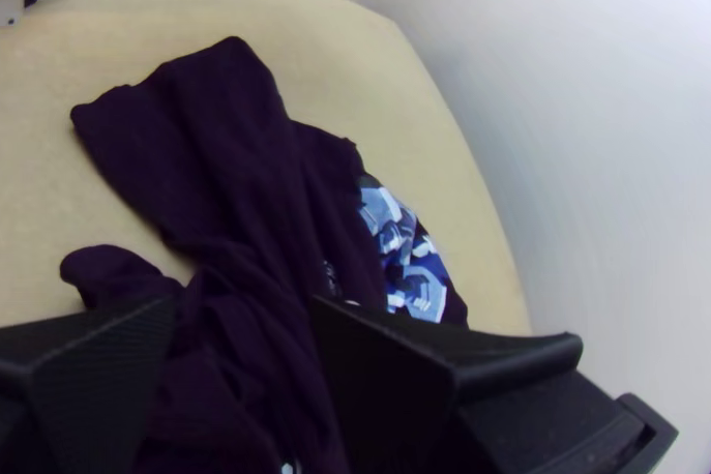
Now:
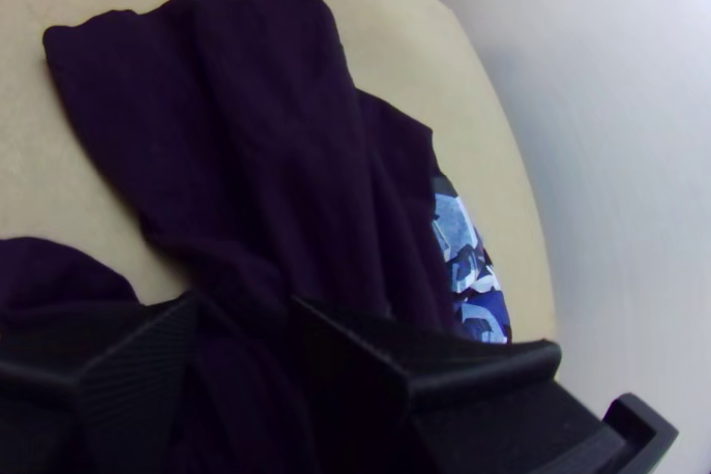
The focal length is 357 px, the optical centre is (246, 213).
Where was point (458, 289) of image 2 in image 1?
[385, 251]
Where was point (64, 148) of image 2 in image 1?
[101, 192]
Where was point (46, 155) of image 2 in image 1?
[89, 199]
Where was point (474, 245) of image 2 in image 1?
[397, 220]
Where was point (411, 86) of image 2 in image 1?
[353, 105]
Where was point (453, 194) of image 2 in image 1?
[377, 186]
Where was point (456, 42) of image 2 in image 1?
[399, 53]
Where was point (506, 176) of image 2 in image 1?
[451, 164]
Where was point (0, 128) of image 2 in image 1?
[51, 183]
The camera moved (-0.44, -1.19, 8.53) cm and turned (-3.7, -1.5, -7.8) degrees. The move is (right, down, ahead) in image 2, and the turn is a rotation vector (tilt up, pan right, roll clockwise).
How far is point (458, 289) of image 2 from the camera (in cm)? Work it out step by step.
Match in image 1: (385, 251)
Lens distortion: too large to triangulate
Depth by eye ~ 15.4 cm
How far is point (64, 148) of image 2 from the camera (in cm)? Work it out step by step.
Match in image 1: (101, 192)
Lens distortion: too large to triangulate
Depth by eye ~ 15.7 cm
